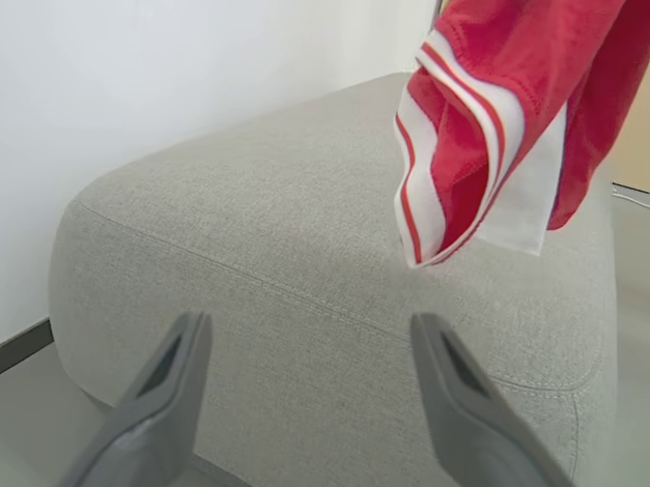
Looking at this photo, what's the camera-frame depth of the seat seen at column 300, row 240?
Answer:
Depth: 44.5cm.
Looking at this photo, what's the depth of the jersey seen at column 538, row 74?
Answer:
Depth: 20.8cm.
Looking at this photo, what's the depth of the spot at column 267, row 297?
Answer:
Depth: 41.6cm.
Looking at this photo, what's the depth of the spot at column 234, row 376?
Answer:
Depth: 43.3cm.
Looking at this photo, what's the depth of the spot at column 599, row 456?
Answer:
Depth: 37.5cm.
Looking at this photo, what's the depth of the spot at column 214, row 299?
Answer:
Depth: 43.2cm.
